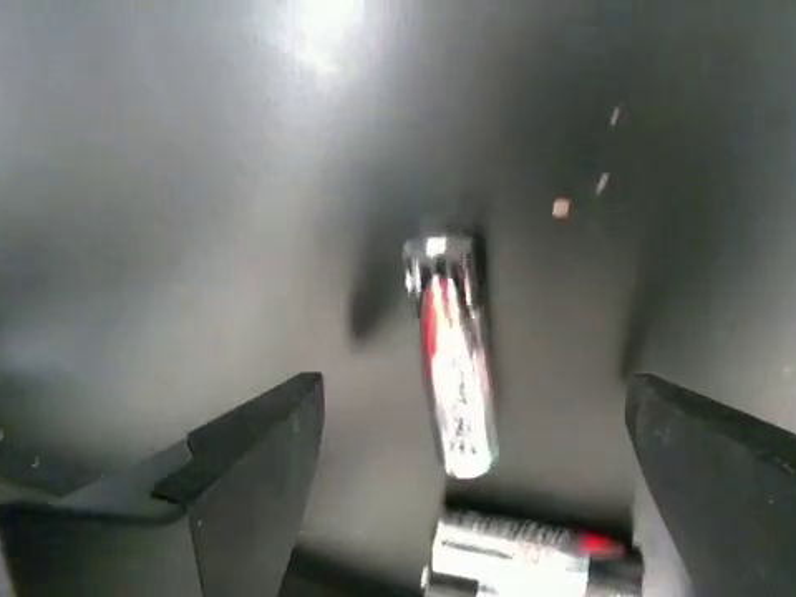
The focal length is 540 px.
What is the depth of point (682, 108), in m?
0.096
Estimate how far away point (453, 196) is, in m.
0.108
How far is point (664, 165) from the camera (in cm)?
10.1
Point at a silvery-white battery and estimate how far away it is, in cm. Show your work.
Position in the image: (440, 256)
Opposite edges: (423, 361), (488, 351)
Size in the image = √((488 - 423)² + (361 - 351)²) = 66 px
True size ≈ 1.4 cm
Distance = focal length · true size / size in the image = 540 · 1.4 / 66 = 11.5 cm
